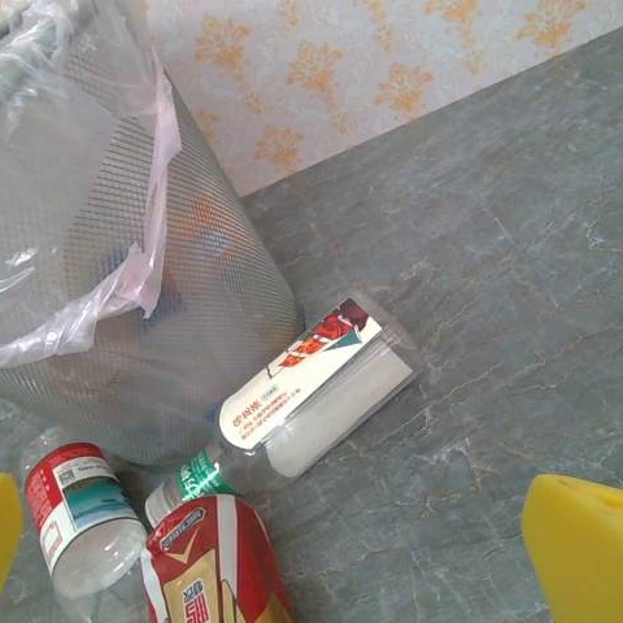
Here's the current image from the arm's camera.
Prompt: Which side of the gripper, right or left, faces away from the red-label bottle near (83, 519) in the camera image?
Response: Right.

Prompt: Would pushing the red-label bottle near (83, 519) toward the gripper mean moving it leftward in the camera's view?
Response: No.

